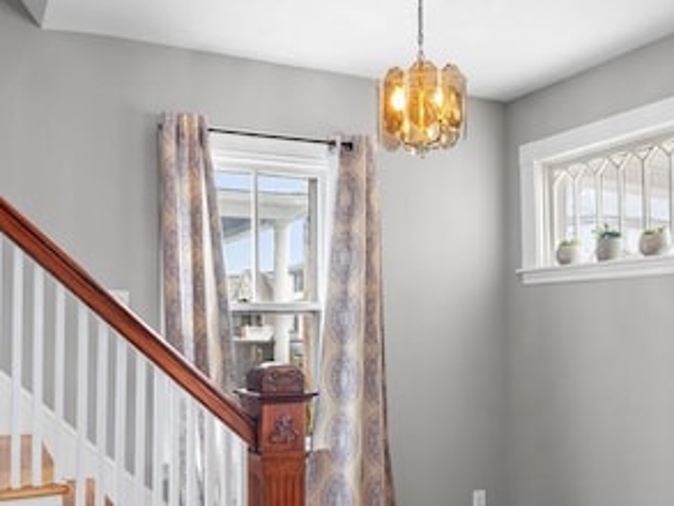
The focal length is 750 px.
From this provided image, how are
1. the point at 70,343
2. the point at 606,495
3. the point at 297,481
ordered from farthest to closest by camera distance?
the point at 606,495 → the point at 70,343 → the point at 297,481

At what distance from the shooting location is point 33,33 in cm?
329

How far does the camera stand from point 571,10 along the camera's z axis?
3276mm

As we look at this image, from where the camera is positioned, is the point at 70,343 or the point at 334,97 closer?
the point at 70,343

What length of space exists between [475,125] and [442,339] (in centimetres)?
125

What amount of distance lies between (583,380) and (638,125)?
4.19 feet

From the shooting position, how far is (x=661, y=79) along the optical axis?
3.59 metres

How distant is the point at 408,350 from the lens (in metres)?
4.08

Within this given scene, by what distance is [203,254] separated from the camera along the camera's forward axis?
11.2ft

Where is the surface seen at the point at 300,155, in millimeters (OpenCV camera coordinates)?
(-195, -493, 3896)

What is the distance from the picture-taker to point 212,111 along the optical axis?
3.68m

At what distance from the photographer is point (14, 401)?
6.63 feet

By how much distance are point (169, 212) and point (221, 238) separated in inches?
12.4

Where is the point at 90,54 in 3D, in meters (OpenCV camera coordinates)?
(-1.12, -0.89, 3.42)

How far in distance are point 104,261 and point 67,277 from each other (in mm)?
1236

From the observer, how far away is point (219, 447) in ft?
7.97

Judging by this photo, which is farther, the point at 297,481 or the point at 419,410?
the point at 419,410

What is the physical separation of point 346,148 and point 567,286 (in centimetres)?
137

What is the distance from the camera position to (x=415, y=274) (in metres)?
4.15

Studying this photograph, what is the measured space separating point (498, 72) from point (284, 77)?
3.63 ft

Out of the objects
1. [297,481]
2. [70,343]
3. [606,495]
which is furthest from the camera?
[606,495]

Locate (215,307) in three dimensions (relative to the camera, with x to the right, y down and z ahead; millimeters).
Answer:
(-567, 254, 3436)
